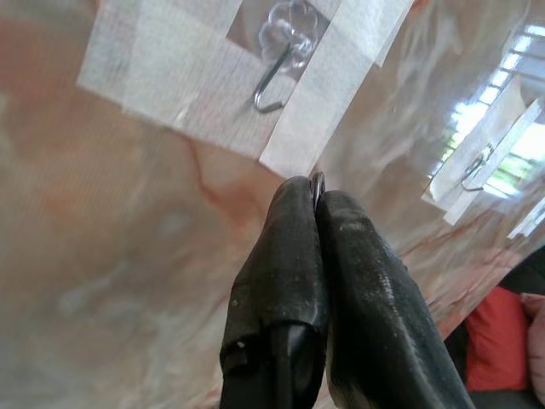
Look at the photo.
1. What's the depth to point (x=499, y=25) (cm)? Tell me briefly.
The estimated depth of point (x=499, y=25) from the camera is 17.7 cm.
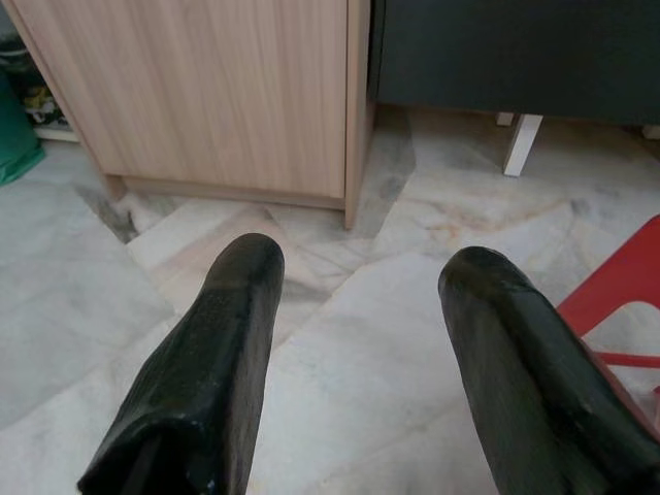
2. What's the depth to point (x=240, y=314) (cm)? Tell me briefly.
The estimated depth of point (x=240, y=314) from the camera is 6.8 cm.
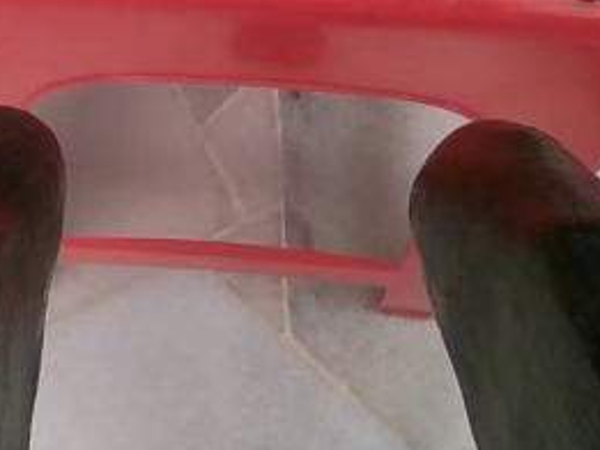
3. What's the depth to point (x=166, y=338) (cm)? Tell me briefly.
The estimated depth of point (x=166, y=338) from the camera is 64.1 cm.
